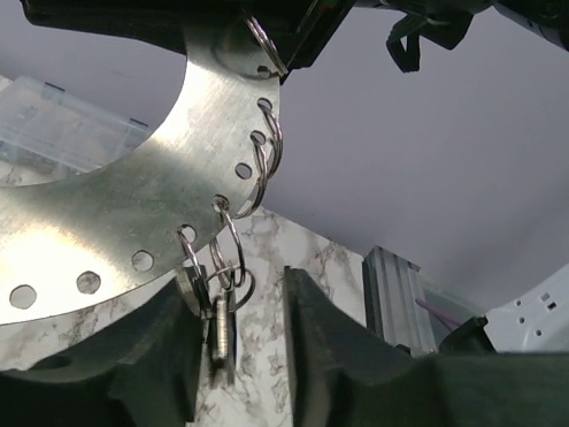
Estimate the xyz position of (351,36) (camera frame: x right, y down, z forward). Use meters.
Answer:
(0.087, -0.232, 0.597)

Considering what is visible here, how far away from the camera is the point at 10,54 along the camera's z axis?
642 millimetres

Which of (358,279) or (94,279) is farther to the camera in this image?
(358,279)

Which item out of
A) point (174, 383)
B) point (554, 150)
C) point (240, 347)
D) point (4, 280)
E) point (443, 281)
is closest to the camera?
point (4, 280)

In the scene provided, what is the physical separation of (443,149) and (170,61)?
1.350 ft

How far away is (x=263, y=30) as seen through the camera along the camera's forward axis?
0.434ft

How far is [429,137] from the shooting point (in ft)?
2.168

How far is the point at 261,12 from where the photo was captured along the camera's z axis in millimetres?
139

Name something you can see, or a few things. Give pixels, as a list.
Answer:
- keys [224,330]
- clear plastic box [44,126]

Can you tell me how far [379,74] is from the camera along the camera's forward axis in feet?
2.032

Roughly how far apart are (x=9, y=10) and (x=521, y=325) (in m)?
0.743

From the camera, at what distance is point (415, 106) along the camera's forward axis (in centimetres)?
63.9

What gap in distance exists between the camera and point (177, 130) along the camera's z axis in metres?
0.106

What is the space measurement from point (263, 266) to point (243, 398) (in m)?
0.201

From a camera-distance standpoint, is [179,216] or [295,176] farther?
[295,176]

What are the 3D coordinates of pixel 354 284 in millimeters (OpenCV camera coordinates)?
(104, 106, 673)

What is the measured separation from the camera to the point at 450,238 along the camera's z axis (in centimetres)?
75.2

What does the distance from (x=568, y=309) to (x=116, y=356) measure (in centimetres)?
43.5
